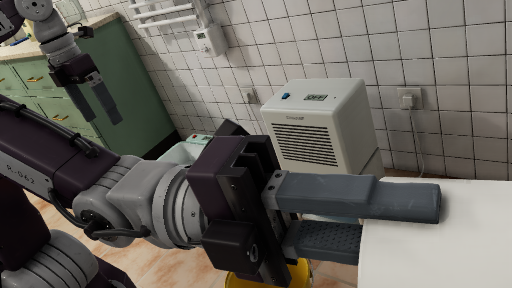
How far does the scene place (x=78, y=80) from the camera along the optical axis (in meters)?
0.81

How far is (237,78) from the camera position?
1.92 m

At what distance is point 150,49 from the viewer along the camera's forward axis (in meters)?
2.20

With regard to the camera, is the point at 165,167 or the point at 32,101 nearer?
the point at 165,167

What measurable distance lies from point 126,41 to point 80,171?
2049 mm

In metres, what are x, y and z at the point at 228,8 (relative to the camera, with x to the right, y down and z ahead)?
(-0.117, -0.574, 1.689)

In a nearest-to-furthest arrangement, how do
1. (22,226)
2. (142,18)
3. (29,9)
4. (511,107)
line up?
(22,226)
(29,9)
(511,107)
(142,18)

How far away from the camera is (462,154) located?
4.731 ft

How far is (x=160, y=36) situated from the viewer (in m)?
2.08

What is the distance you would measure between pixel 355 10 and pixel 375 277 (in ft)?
4.20

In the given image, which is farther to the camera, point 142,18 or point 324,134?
point 142,18

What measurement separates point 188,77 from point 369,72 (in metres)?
1.04

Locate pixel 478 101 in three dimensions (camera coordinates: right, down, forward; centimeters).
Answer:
(72.2, -13.8, 129.3)

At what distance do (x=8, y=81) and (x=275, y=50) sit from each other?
184.4cm

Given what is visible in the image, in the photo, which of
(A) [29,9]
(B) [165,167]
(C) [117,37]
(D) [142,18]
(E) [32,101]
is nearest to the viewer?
(B) [165,167]

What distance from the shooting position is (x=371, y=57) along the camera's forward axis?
1428 mm

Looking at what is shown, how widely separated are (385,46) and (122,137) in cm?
152.7

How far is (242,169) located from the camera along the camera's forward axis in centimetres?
25.3

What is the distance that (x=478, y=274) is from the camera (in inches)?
7.85

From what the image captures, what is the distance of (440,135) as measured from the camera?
1449mm

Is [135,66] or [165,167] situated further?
[135,66]

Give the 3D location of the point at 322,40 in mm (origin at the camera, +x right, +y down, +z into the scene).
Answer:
(251, -391, 1507)

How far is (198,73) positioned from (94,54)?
1.837ft
